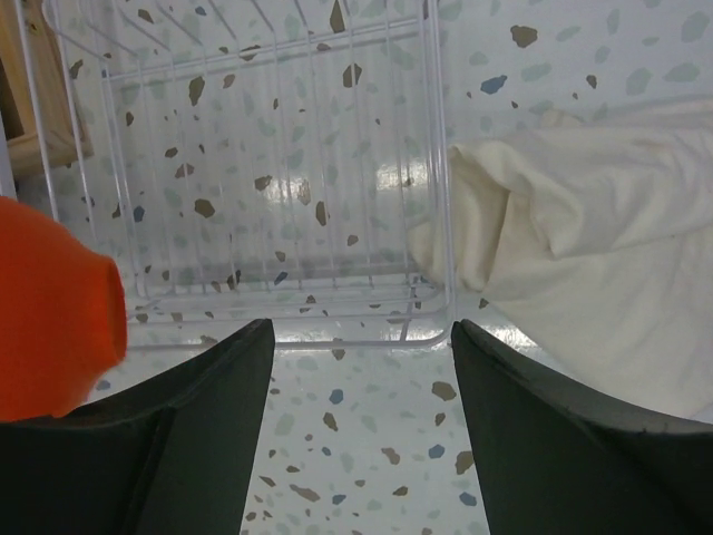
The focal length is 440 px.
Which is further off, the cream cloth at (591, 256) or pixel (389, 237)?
pixel (389, 237)
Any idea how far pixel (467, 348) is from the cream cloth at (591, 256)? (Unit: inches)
7.2
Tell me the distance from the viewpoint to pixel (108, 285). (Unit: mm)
170
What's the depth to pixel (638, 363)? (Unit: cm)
29.3
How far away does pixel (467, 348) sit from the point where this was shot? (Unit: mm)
128
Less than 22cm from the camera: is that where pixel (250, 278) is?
no
